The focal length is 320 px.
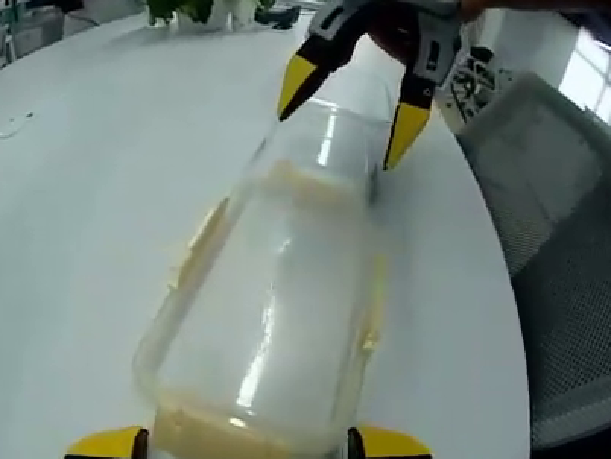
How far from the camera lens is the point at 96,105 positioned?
1.075 ft

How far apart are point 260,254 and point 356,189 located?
0.368 feet

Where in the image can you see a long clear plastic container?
[274,309]

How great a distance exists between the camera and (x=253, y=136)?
302mm

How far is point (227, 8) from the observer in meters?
0.679

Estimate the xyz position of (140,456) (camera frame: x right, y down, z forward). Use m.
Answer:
(-0.050, 0.069, 0.071)

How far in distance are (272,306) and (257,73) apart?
40.8 centimetres

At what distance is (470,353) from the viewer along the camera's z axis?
6.80 inches

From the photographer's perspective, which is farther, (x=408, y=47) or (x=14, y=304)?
(x=408, y=47)

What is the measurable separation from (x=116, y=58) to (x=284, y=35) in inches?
17.03

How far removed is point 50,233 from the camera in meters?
0.176

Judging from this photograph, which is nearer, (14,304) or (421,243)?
(14,304)

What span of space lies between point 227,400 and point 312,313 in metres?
0.066

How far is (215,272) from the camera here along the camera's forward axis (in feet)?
0.586

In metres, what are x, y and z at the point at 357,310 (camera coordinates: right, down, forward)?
(0.031, 0.046, 0.179)

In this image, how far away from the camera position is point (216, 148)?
0.276 m

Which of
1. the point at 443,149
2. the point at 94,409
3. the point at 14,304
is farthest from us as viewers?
the point at 443,149

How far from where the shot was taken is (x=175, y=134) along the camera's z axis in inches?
11.26
